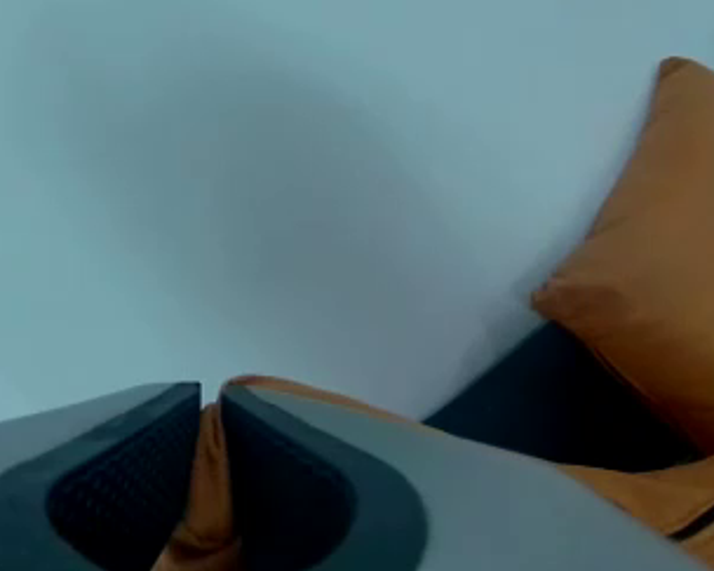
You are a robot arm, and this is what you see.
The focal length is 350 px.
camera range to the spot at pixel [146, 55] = 0.229 m.
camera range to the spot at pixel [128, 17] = 0.211 m.
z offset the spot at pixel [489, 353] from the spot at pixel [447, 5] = 0.134 m.
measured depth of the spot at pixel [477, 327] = 0.413 m.
